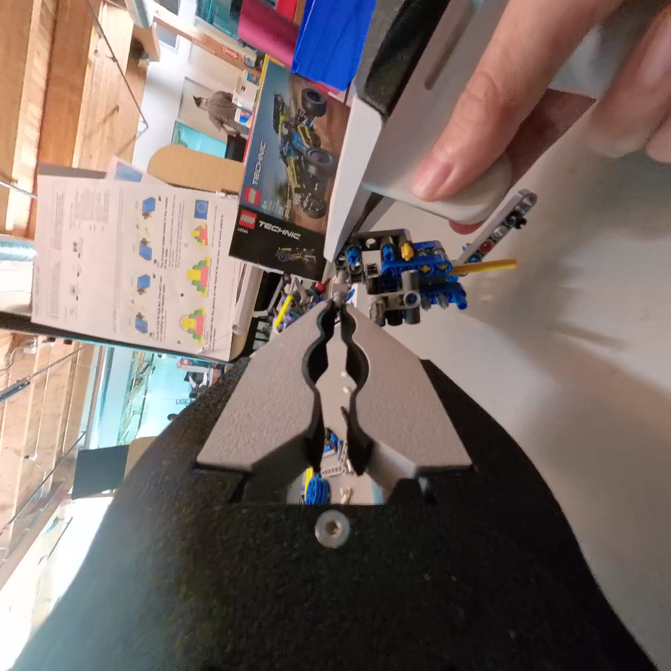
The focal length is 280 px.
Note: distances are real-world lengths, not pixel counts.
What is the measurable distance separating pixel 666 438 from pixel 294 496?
1.208ft

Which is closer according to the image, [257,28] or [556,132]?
[556,132]

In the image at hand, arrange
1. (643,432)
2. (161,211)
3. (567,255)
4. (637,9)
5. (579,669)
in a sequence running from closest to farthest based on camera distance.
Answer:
(579,669), (637,9), (643,432), (567,255), (161,211)

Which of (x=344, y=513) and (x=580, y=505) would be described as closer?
(x=344, y=513)

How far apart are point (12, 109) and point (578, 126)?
16.878 feet

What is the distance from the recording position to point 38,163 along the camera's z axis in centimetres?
398.9

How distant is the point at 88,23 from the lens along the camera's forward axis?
3.936 m

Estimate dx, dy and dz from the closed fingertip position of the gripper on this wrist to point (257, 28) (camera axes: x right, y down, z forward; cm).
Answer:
(-13.8, -52.7, 34.3)

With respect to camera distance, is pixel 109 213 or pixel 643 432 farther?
pixel 109 213

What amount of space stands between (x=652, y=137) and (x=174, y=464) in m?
0.162

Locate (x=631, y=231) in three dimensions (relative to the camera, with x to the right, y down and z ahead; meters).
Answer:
(0.121, -0.043, 0.115)

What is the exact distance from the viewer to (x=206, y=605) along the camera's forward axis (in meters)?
0.041

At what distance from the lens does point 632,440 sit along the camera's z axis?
103 millimetres

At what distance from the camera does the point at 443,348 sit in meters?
0.193

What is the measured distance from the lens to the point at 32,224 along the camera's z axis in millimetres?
3940

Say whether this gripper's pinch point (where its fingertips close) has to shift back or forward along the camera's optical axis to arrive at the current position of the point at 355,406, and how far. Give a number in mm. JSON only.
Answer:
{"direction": "back", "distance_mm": 74}

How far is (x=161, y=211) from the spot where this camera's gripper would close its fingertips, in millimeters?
494

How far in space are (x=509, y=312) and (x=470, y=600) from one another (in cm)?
14.6

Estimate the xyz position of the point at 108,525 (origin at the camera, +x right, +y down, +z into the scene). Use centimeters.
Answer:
(-4.3, 3.6, 5.4)

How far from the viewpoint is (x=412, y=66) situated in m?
0.085

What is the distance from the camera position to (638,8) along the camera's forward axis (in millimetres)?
74

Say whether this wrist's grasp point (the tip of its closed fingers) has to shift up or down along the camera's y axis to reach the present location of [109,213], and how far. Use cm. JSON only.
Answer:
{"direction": "up", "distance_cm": 20.4}

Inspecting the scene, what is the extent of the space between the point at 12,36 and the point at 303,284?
16.504 feet

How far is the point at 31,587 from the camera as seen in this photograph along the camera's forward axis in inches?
178.94

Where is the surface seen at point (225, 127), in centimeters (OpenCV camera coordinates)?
(-101.7, -192.2, 260.4)

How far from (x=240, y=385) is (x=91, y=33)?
6.729 m

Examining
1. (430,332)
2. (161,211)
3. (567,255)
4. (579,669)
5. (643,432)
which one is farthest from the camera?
(161,211)
